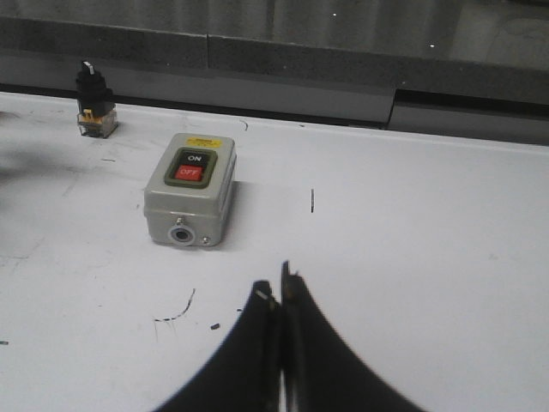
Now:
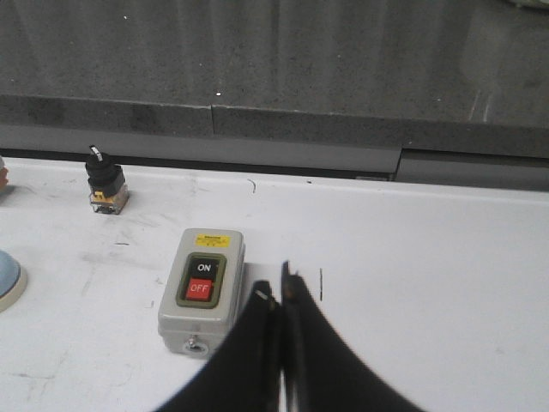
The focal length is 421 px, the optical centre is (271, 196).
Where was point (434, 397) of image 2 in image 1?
[430, 292]
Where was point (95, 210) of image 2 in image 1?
[82, 133]
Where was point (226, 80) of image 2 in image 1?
[223, 21]
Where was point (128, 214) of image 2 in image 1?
[116, 138]
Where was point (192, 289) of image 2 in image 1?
[182, 172]
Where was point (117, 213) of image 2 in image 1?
[105, 137]
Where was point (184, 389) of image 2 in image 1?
on the gripper
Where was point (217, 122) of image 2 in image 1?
[212, 53]
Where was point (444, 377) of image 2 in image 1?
[440, 276]
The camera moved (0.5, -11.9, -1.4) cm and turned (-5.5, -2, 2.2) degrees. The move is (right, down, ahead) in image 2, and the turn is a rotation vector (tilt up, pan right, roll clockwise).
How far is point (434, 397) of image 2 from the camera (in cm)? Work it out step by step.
Match in image 1: (430, 292)
Lens distortion: small
Without the rotation = (430, 292) rotated by (5.5, 2, -2.2) degrees = (447, 245)
Shift in y = 245 - 397 = -152 px
Pixels from centre = 245 - 196 = 49 px
Depth = (focal length * move down - pixels from centre * move ahead) / shift = (421 * (-11.9) - 49 * (-1.4)) / (-152) = (-5009.9 - (-68.6)) / (-152) = -4941.3 / (-152) = 32.5 cm
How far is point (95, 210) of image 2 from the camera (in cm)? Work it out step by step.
Match in image 1: (82, 133)
Lens distortion: small
Without the rotation = (82, 133) rotated by (5.5, 2, -2.2) degrees = (93, 99)
Shift in y = 99 - 210 = -111 px
Pixels from centre = 99 - 196 = -97 px
Depth = (focal length * move down - pixels from centre * move ahead) / shift = (421 * (-11.9) - (-97) * (-1.4)) / (-111) = (-5009.9 - 135.8) / (-111) = -5145.7 / (-111) = 46.4 cm
